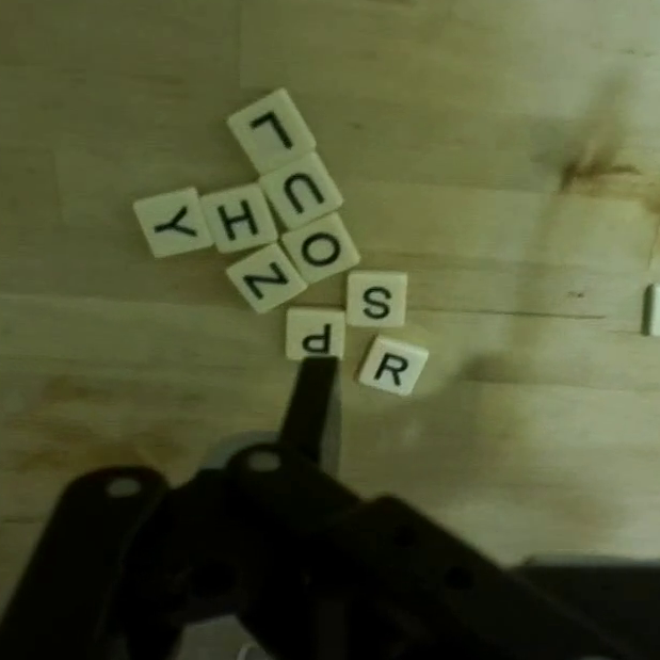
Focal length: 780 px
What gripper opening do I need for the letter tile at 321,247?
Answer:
2.0cm
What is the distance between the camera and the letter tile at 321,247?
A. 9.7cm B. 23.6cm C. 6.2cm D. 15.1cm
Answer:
B.
